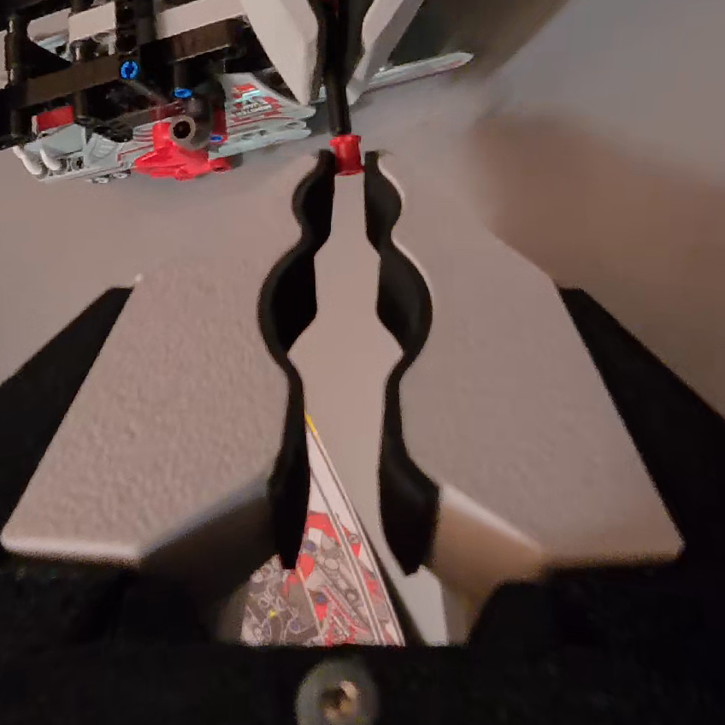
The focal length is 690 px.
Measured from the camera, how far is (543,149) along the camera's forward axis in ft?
0.66

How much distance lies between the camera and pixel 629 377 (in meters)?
0.09

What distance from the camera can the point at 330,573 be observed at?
0.24 m

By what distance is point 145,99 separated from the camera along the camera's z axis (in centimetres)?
18.2

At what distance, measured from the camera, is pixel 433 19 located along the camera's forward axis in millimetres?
214

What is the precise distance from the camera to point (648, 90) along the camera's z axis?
0.19 meters

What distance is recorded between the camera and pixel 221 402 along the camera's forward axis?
81 mm

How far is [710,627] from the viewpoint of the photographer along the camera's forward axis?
6.5 centimetres

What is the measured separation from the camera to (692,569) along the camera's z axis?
2.70 inches

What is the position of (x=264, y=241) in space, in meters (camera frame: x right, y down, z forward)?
(-0.015, -0.020, 0.104)
